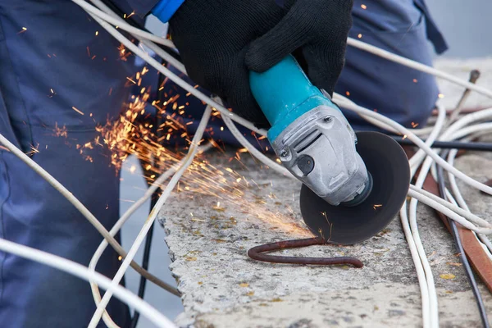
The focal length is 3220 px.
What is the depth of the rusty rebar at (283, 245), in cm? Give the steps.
Opposite edges: (247, 255), (361, 261)
True size ≈ 10.1 cm
Size in pixels = √((361 - 247)² + (261 - 255)²) = 114 px
Depth = focal length × true size / size in pixels = 3220 × 10.1 / 114 = 285.3 cm
